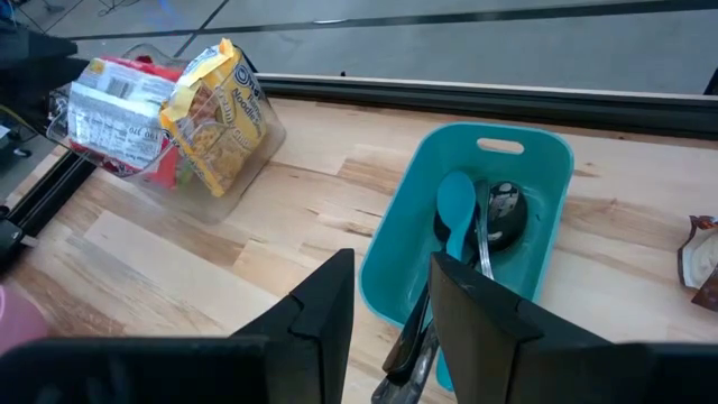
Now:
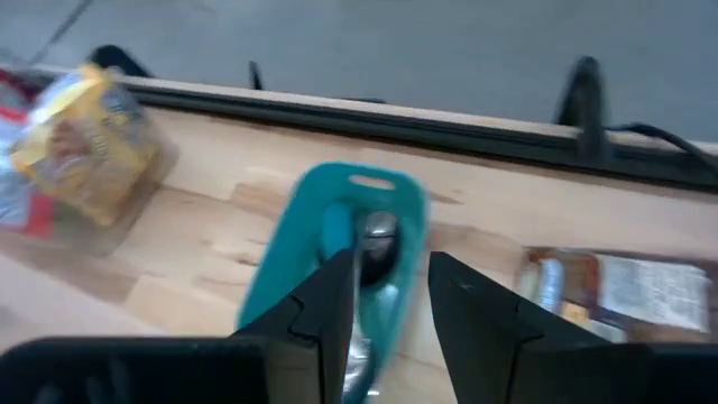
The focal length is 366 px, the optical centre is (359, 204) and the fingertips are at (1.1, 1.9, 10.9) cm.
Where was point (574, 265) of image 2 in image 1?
out of view
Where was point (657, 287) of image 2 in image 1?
out of view
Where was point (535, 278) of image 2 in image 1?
[709, 251]
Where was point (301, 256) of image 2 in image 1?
[414, 227]
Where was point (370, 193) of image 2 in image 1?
[497, 160]
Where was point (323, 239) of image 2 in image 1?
[439, 210]
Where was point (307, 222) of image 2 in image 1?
[423, 192]
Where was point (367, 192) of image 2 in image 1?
[493, 159]
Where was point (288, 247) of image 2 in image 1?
[402, 217]
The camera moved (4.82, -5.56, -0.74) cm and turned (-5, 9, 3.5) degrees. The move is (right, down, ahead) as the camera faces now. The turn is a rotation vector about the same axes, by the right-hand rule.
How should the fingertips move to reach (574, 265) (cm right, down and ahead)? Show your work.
Match in image 1: out of view, so can't triangulate
Depth by eye ≈ 24.3 cm
Right of the camera = (x - centre x) * depth / focal length = (574 - 359) * 24.3 / 366 = 14.3 cm
Down from the camera = (y - centre y) * depth / focal length = (265 - 204) * 24.3 / 366 = 4.0 cm
Offset = (right, down, depth) - fingertips = (14.3, 4.0, 24.3) - (1.1, 1.9, 10.9) = (13.2, 2.1, 13.4) cm
Between the fingers? no
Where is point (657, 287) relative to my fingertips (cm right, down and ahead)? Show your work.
Match in image 1: out of view, so can't triangulate
Depth by eye ≈ 24.0 cm
Right of the camera ≈ 19.8 cm
Down from the camera ≈ 5.5 cm
Offset = (right, down, depth) - fingertips = (19.8, 5.5, 24.0) - (1.1, 1.9, 10.9) = (18.7, 3.6, 13.1) cm
Between the fingers? no
